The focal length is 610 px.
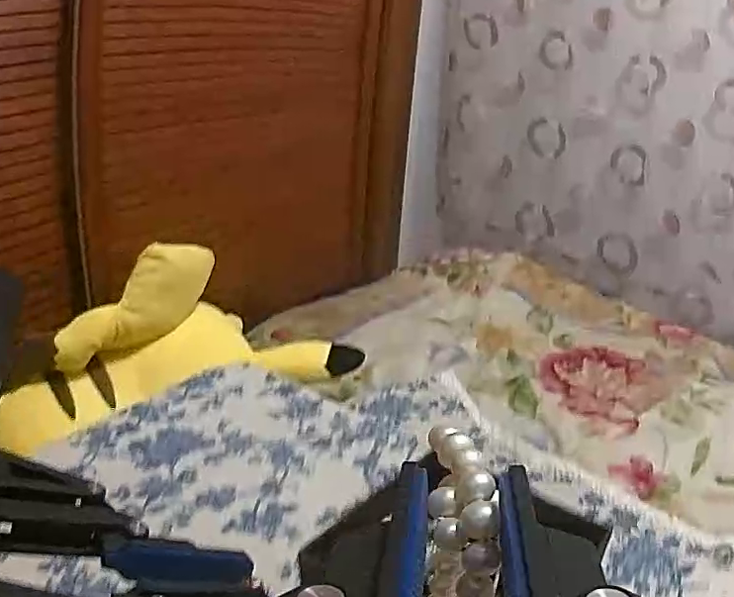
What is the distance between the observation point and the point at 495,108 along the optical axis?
86.01 inches

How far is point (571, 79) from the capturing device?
1.969 m

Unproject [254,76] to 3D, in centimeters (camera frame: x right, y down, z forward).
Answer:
(-22.2, -41.8, 109.5)

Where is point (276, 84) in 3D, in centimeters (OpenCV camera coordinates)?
(-18.7, -41.8, 114.3)

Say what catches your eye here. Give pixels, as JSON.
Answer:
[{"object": "white pearl necklace", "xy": [461, 537]}]

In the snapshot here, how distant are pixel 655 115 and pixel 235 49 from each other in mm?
1440

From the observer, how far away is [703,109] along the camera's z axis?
170.7 centimetres

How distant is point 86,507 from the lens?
21.1 centimetres

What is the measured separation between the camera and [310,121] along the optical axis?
1.255m

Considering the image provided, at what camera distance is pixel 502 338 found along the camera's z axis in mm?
1249

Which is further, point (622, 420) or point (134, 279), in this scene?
point (622, 420)

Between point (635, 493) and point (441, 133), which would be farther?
point (441, 133)

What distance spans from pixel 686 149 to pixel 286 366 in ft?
5.300

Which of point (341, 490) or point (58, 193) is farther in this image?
point (58, 193)

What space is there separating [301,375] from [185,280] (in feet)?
0.670

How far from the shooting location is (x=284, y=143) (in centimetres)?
121.4

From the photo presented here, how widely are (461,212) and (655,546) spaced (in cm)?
211.4

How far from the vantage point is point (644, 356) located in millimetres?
1205
